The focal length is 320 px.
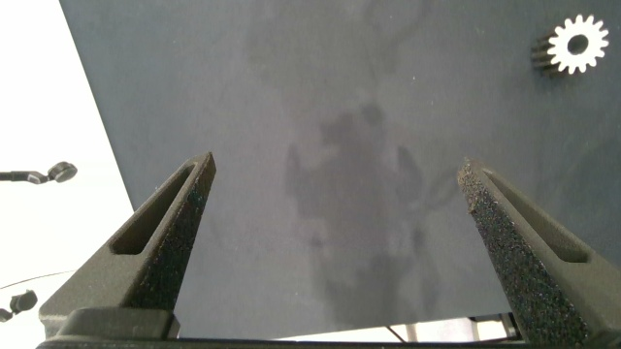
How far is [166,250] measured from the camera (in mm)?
82

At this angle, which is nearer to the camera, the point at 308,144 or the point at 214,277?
the point at 308,144

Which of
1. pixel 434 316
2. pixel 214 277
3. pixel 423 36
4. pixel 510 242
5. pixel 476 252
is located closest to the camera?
pixel 510 242

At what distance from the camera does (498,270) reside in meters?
0.099

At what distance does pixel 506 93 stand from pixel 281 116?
20.7 cm

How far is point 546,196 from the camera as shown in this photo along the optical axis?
0.964ft

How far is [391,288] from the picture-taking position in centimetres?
33.5

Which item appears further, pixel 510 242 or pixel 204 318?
pixel 204 318

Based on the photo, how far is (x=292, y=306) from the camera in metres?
0.356

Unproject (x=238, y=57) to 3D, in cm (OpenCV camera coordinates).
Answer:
(-7.0, -11.3, 30.4)

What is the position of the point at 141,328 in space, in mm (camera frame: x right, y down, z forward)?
(-33, 30, 61)

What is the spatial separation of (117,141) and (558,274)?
1.250 feet

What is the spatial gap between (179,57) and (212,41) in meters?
0.038

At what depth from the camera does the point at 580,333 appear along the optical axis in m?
0.066

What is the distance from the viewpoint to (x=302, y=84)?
11.90 inches

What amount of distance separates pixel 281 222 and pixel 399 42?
0.690 feet

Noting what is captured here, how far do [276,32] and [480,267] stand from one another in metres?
0.307

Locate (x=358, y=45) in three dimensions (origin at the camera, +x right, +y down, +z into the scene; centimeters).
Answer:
(4.4, -11.9, 28.8)

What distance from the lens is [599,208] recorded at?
290mm

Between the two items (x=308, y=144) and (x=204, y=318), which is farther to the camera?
(x=204, y=318)

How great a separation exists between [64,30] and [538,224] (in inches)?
16.76

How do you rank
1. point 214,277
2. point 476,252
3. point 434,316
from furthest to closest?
point 214,277, point 434,316, point 476,252

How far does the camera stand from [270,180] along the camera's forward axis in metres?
0.328
